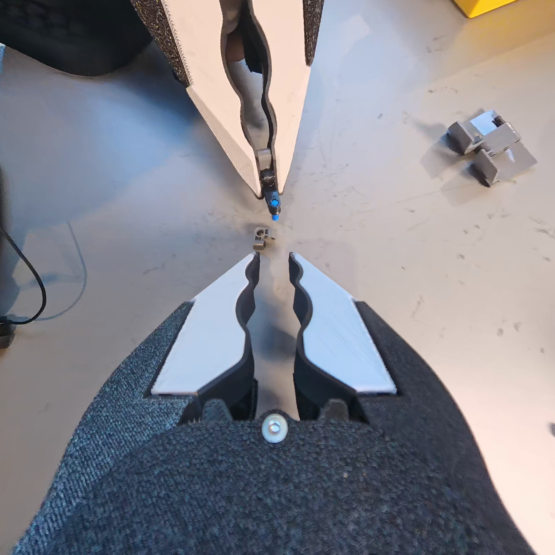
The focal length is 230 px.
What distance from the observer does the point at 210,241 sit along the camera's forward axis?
0.169 metres

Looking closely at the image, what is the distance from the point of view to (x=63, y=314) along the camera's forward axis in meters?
0.158

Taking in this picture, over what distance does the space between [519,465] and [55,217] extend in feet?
1.141

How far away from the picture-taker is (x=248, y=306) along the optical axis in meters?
0.104

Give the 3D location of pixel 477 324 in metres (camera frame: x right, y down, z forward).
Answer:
(0.134, 0.031, 0.156)

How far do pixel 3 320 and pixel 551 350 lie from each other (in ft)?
1.165

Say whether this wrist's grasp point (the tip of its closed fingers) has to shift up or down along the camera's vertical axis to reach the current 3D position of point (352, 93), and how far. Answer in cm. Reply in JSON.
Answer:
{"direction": "up", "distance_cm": 14.1}

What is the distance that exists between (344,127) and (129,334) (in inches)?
8.81

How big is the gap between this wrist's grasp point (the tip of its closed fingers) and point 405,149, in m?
0.138

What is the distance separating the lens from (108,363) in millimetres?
152

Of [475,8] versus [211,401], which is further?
[475,8]

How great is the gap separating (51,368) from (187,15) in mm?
210

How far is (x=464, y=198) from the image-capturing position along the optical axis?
0.175 m

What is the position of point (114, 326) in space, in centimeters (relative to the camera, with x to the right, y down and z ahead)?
(-11.0, 3.3, 15.7)

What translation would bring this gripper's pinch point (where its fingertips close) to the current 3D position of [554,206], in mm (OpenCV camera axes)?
(206, -38, 21)

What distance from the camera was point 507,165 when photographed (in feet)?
0.587

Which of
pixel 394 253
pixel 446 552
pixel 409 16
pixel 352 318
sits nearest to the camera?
pixel 446 552

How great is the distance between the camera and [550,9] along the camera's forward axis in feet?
0.702

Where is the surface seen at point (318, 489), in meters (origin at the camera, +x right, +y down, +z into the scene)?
(0.007, 0.039, 0.043)

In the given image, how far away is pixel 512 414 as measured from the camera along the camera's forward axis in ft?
0.472

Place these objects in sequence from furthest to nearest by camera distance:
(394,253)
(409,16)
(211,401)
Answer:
1. (409,16)
2. (394,253)
3. (211,401)

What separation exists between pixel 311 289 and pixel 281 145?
8.8cm

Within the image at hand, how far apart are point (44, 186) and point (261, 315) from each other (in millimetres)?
194

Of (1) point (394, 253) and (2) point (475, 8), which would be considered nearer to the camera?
(1) point (394, 253)

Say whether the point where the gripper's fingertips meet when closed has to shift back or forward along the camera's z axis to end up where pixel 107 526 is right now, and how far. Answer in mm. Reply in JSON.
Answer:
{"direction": "back", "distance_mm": 114}

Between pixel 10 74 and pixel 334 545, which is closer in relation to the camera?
pixel 334 545

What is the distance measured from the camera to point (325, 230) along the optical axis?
0.171 metres
